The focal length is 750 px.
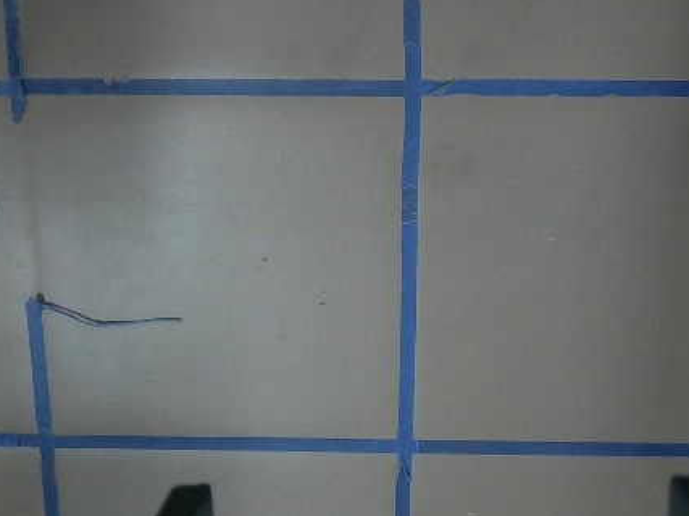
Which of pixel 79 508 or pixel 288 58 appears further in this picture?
pixel 79 508

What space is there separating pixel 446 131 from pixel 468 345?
14.3 cm

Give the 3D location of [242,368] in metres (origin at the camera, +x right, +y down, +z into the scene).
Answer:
(-0.068, 0.074, 0.509)

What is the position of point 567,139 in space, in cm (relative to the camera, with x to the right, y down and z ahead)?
(14.0, -7.4, 45.9)

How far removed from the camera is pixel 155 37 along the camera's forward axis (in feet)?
1.509

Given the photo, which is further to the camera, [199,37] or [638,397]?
[638,397]

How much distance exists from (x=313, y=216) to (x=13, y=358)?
0.739ft

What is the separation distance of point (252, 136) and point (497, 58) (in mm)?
160

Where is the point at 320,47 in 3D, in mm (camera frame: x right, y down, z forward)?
(-15, -130, 455)

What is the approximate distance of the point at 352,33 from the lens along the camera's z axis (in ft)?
1.481

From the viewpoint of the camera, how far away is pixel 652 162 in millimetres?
458

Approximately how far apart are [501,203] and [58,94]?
0.940ft

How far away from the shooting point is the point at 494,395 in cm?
50.3

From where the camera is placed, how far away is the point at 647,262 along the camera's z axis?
47.4 cm

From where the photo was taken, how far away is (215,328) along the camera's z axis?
50.3 cm

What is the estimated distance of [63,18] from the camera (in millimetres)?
461

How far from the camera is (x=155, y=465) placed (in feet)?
1.738

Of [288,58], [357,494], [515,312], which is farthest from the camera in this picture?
[357,494]

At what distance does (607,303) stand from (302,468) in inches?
9.25

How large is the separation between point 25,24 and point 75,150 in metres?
0.081

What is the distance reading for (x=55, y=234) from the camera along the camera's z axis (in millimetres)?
495

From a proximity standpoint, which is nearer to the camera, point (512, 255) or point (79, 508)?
point (512, 255)

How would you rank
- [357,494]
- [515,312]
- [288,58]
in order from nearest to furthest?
1. [288,58]
2. [515,312]
3. [357,494]
